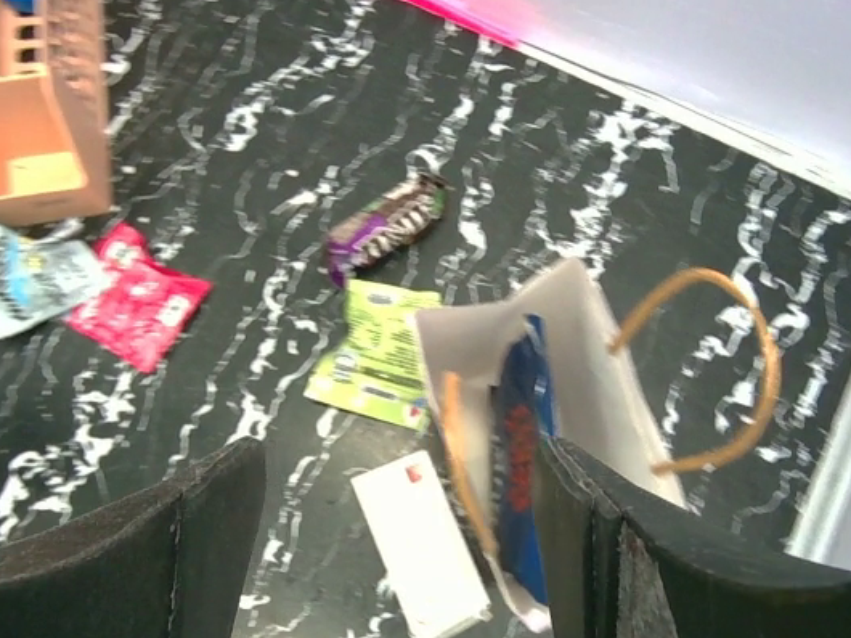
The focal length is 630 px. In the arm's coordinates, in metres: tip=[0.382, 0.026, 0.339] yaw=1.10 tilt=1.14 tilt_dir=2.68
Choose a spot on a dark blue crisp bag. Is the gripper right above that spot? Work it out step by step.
Dark blue crisp bag: pixel (522, 396)
Going straight down, the gripper lands at: (418, 513)
Error right in the image ≈ 0.056 m
Error up in the image ≈ 0.054 m
Image right, in the arm's axes = (cos(yaw), sin(yaw)) = (cos(1.10), sin(1.10)) = (0.454, 0.891)
Image up, in the arm's axes = (-sin(yaw), cos(yaw)) = (-0.891, 0.454)
Move = error right × image right + error up × image up = 0.056 × (0.454, 0.891) + 0.054 × (-0.891, 0.454) = (-0.023, 0.074) m
Target = tip + move = (0.382, 0.026) + (-0.023, 0.074) = (0.359, 0.100) m
Distance to move = √((-0.023)² + 0.074²) = 0.077 m
Lined up (within 0.02 m)? 0.077 ≥ 0.02, so no
